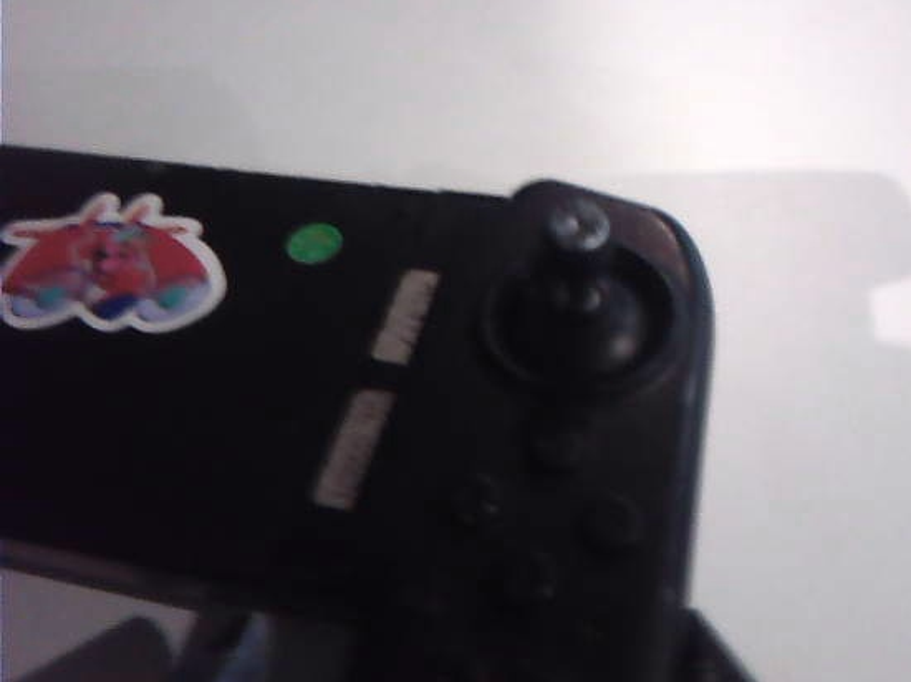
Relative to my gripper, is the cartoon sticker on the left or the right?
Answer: Pretty sure it's left.
